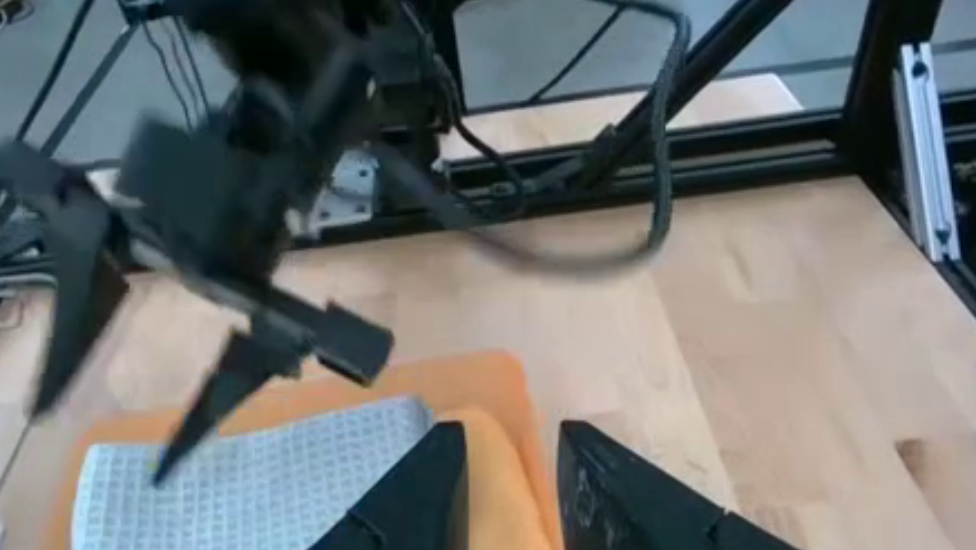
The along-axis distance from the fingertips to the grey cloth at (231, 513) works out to 0.191 m.
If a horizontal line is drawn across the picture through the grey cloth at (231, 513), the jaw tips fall above it.
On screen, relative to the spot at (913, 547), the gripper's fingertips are higher.
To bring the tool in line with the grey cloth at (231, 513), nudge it left.
